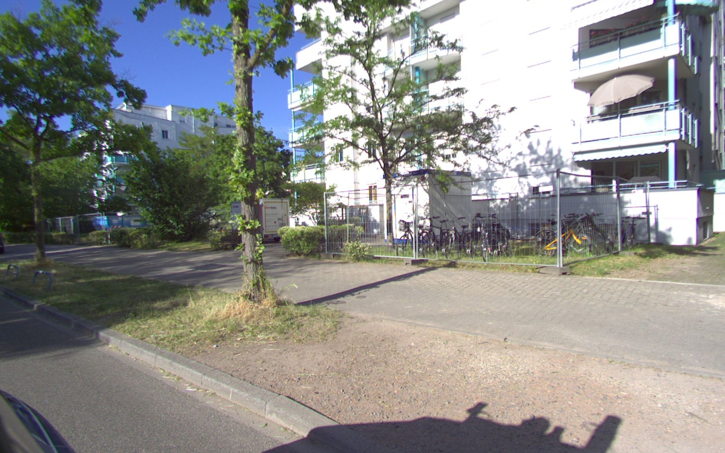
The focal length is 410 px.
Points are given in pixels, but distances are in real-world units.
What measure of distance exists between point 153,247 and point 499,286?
58.9 feet

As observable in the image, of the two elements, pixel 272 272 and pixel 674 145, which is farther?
pixel 674 145

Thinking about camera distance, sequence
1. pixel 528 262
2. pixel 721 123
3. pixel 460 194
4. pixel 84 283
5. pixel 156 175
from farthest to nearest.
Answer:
pixel 721 123 → pixel 156 175 → pixel 460 194 → pixel 84 283 → pixel 528 262

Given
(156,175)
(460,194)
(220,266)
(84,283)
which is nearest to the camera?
(84,283)

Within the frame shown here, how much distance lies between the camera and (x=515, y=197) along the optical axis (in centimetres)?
1807

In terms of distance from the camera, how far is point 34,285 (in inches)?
405

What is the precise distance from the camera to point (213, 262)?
13.4 metres

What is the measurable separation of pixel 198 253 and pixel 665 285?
16334 mm

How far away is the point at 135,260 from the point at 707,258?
17.6 meters

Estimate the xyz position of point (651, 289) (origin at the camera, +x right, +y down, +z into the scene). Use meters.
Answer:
(4.33, 0.91, 6.10)

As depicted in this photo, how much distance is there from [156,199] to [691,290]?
2148 cm

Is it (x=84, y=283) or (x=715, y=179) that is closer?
(x=84, y=283)

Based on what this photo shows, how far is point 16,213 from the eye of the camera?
132 ft

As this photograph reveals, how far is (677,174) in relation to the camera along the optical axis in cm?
1633

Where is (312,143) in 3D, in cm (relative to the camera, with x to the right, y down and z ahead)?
(-141, -226, 1152)

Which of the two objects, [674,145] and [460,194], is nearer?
[674,145]

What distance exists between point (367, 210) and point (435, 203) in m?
8.77

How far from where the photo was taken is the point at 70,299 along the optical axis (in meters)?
8.09

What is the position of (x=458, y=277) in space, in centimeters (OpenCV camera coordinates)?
(193, 98, 819)

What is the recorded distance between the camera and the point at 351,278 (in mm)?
8839

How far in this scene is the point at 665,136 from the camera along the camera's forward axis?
1378cm

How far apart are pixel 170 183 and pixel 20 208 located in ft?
98.5

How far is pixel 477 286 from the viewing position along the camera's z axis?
731cm
